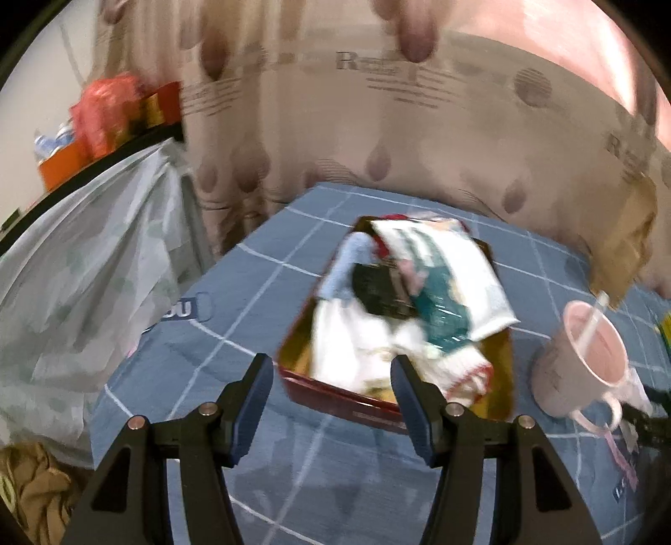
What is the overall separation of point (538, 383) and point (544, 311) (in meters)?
0.134

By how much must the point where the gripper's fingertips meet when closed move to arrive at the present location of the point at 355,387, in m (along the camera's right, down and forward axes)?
(0.017, 0.034, 0.038)

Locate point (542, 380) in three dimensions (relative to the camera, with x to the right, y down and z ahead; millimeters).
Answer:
(197, 86, 166)

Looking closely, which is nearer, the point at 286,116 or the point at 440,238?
the point at 440,238

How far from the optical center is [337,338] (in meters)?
0.195

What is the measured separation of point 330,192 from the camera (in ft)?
1.607

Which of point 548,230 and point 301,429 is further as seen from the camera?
point 548,230

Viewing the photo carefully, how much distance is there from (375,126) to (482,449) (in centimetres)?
51.4

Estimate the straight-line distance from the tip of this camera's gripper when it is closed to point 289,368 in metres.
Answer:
0.068

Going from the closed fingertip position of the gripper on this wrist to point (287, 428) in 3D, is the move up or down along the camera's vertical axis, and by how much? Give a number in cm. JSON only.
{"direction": "down", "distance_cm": 7.4}

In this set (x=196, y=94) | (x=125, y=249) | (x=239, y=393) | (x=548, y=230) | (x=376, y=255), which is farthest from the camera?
(x=125, y=249)

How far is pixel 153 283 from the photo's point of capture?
21.24 inches

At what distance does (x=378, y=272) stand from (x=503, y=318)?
11.7 cm

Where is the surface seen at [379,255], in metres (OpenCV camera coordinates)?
(0.052, -0.036, 0.270)

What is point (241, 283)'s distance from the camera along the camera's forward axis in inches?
11.67

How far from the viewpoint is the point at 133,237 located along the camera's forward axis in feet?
1.619

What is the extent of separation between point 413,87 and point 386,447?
20.29 inches

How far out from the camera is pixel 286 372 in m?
0.167

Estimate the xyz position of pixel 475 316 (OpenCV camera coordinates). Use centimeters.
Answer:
(11.1, 2.2, 17.4)

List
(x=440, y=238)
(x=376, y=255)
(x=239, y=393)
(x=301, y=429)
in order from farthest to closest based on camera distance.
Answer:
(x=376, y=255)
(x=440, y=238)
(x=301, y=429)
(x=239, y=393)

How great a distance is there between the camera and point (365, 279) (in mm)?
212

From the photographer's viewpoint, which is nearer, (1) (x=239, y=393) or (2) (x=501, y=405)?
(1) (x=239, y=393)

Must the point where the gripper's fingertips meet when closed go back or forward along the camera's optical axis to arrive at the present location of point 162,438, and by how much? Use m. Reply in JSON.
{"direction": "back", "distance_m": 0.071}

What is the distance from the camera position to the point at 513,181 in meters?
0.375

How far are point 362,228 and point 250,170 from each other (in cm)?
45.3

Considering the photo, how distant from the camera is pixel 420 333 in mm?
188

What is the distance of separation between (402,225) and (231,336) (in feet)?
0.656
